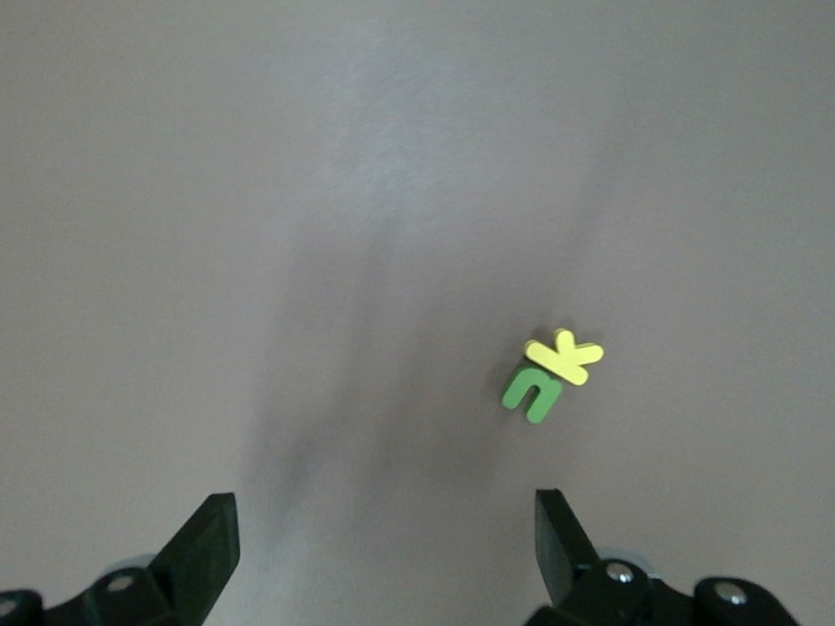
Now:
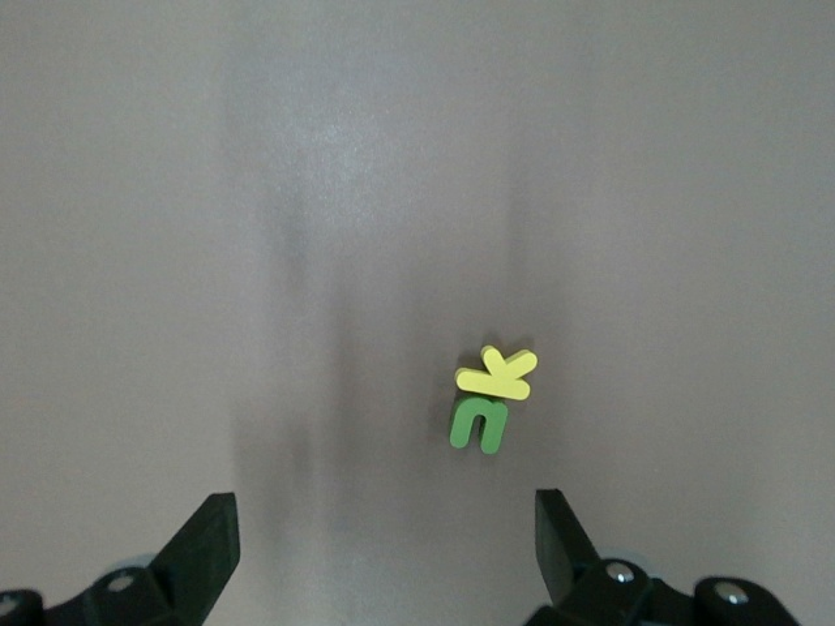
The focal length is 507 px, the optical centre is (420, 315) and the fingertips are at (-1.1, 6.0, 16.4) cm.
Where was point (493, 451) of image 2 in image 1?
[537, 422]
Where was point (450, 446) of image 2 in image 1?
[500, 405]
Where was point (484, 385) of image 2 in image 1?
[548, 360]
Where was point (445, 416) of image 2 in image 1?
[504, 377]
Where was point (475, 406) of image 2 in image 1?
[534, 376]
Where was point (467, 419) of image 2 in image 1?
[524, 386]
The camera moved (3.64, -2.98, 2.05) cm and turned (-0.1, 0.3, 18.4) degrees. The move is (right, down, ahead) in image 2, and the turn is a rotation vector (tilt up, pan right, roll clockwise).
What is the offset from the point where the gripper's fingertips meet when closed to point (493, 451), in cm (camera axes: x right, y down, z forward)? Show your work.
Match in image 1: (537, 422)
Lens distortion: small
Corrected for the turn = (537, 422) rotated by (0.1, -0.3, -18.4) degrees = (562, 379)
Parallax in y = 379 − 451 = -72 px
Pixels from centre = 379 − 315 = 64 px
Depth = (focal length × move down − pixels from centre × move ahead) / parallax = (507 × (-2.98) − 64 × 2.05) / (-72) = (-1510.86 − 131.2) / (-72) = -1642.06 / (-72) = 22.8 cm
Right of the camera = (x − centre x) × depth / focal length = (493 − 420) × 22.8 / 507 = 3.3 cm
Down from the camera = (y − centre y) × depth / focal length = (451 − 315) × 22.8 / 507 = 6.1 cm
Offset = (right, down, depth) − fingertips = (3.3, 6.1, 22.8) − (-1.1, 6.0, 16.4) = (4.4, 0.1, 6.4) cm
Would the fingertips close on that exact spot? no
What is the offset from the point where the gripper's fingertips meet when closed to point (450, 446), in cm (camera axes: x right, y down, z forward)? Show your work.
Match in image 1: (500, 405)
Lens distortion: small
Corrected for the turn = (500, 405) rotated by (0.1, -0.3, -18.4) degrees = (521, 375)
Parallax in x = 521 − 450 = 71 px
Pixels from centre = 521 − 420 = 101 px
Depth = (focal length × move right − pixels from centre × move ahead) / parallax = (507 × 3.64 − 101 × 2.05) / 71 = (1845.48 − 207.05) / 71 = 1638.43 / 71 = 23.1 cm
Right of the camera = (x − centre x) × depth / focal length = (450 − 420) × 23.1 / 507 = 1.4 cm
Down from the camera = (y − centre y) × depth / focal length = (446 − 315) × 23.1 / 507 = 6.0 cm
Offset = (right, down, depth) − fingertips = (1.4, 6.0, 23.1) − (-1.1, 6.0, 16.4) = (2.5, 0.0, 6.7) cm
Would the fingertips close on that exact spot? no
